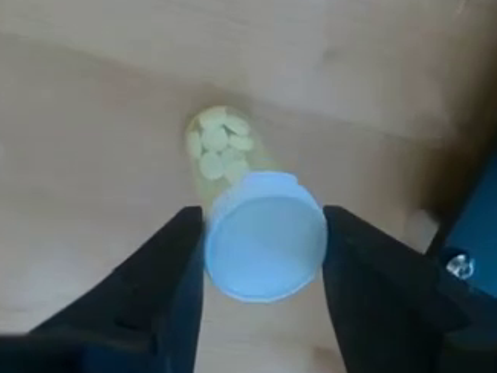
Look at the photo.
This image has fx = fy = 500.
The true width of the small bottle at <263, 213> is 21 millimeters.
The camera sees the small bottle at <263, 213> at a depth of 96 millimeters.
